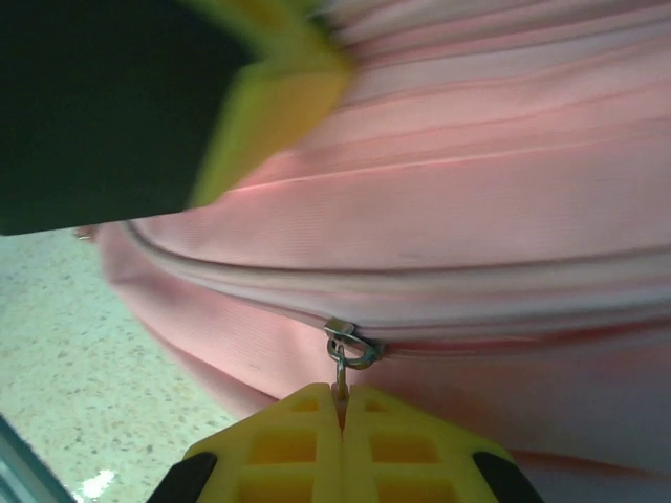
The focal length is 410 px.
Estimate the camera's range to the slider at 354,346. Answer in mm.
Approx. 88 millimetres.
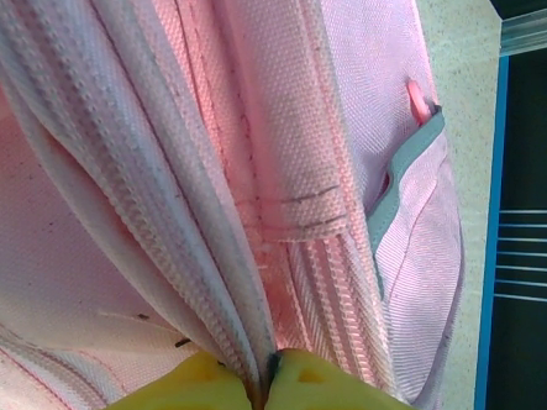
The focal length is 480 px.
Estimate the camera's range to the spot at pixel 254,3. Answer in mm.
Approx. 85 millimetres.
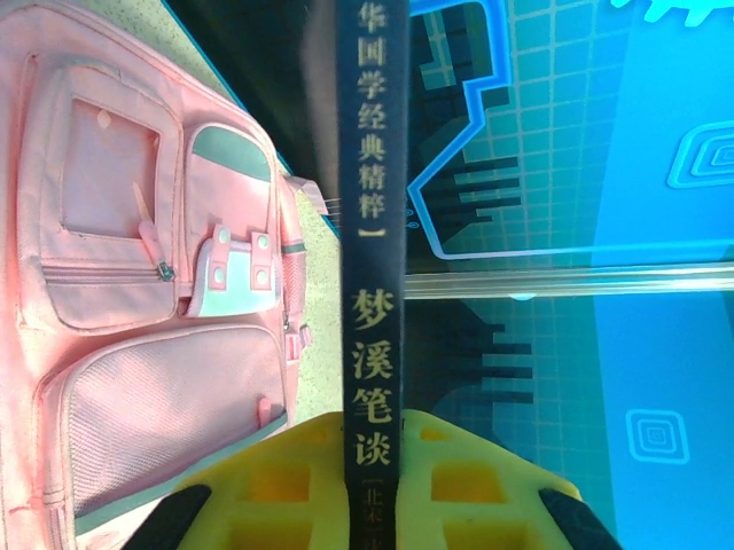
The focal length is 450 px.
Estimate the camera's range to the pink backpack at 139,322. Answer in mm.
Approx. 279 millimetres.
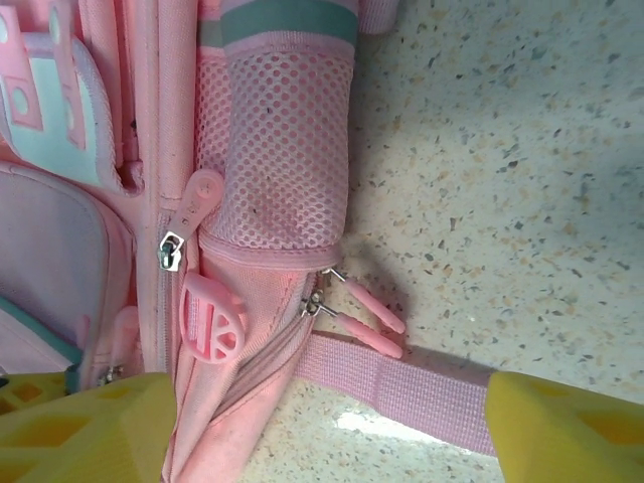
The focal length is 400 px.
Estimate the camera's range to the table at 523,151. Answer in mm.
Approx. 126 millimetres.
